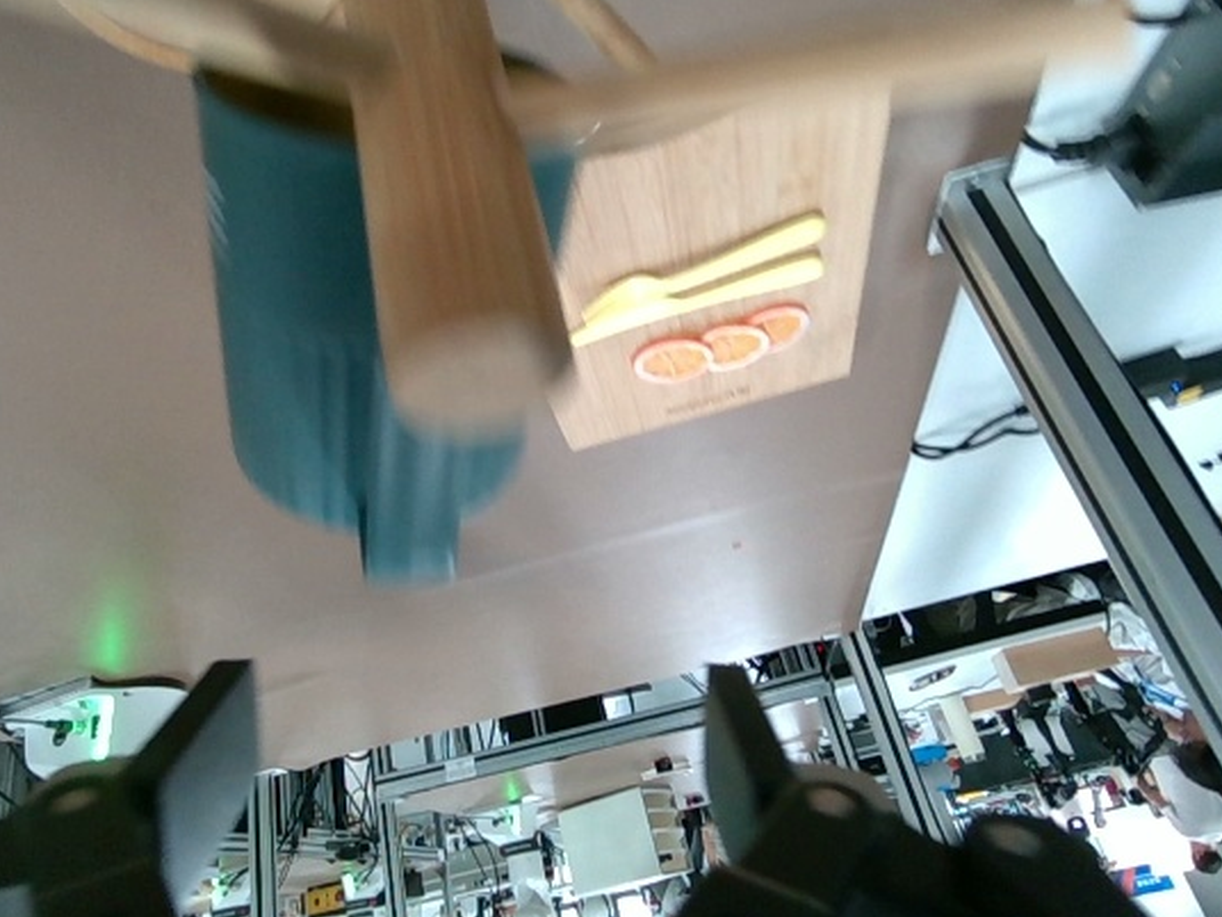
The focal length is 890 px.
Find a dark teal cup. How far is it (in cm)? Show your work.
Pixel: (322, 443)
Edge pixels: (199, 107), (448, 579)
Span in pixels = sqrt((448 - 199)^2 + (579 - 107)^2) = 534 px
True span: about 10.5 cm
Depth = focal length * true span / span in pixels = 890 * 10.5 / 534 = 17.5 cm
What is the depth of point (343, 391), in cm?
16.3
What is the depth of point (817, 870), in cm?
9.4
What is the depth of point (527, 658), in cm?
134.9
